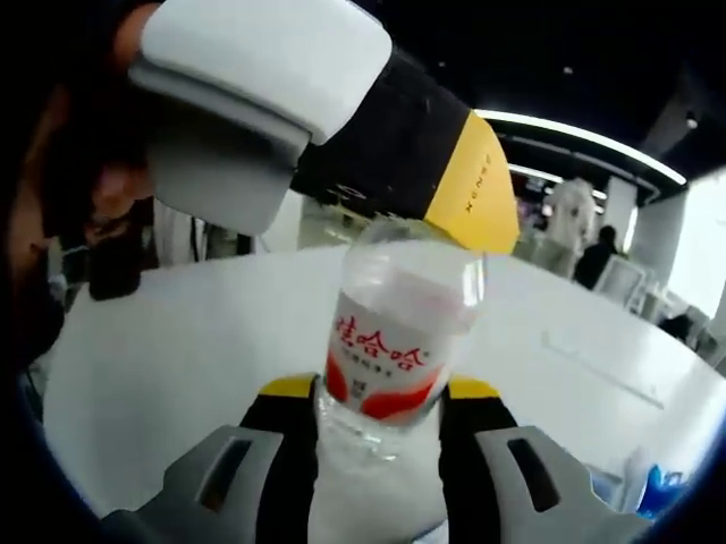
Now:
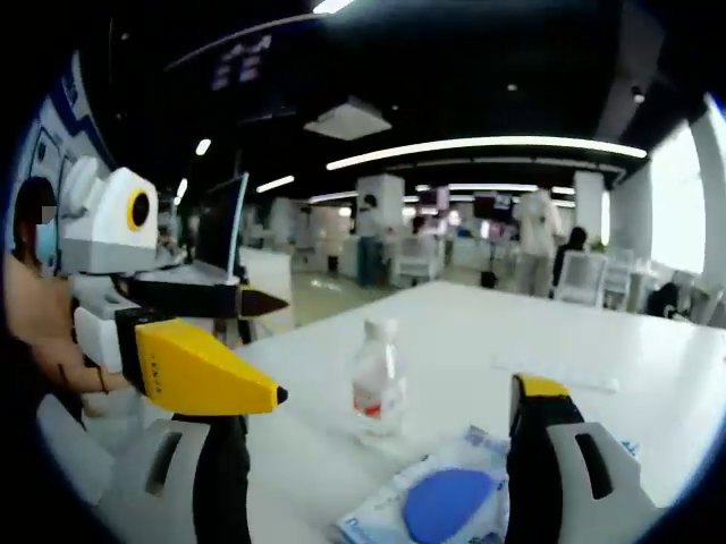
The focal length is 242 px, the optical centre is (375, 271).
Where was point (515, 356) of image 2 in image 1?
[567, 339]
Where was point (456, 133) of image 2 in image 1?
[500, 105]
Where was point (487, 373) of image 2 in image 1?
[541, 354]
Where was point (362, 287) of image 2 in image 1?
hidden
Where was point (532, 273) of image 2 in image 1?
[553, 263]
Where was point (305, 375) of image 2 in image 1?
[278, 309]
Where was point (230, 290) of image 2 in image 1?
moved
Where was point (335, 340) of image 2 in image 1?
[335, 270]
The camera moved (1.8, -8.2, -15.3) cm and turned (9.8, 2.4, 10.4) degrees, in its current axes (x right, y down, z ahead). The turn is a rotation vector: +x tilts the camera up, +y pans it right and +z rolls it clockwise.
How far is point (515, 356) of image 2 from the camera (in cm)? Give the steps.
Same point in image 1: (567, 339)
Lens distortion: too large to triangulate
Estimated depth ≈ 43.9 cm
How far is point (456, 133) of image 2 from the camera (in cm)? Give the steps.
Same point in image 1: (500, 105)
Lens distortion: too large to triangulate
Estimated depth ≈ 334.0 cm
